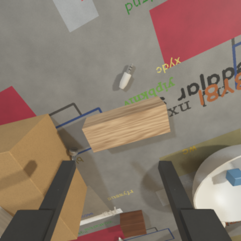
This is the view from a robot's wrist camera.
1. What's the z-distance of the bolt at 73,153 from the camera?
24.1 centimeters
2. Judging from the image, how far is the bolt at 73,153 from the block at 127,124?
11.4 centimeters
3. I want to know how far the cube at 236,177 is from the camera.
26.9 centimeters
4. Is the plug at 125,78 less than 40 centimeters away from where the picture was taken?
Yes
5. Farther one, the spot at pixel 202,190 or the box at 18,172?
The spot at pixel 202,190
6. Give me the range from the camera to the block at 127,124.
19.4 centimeters
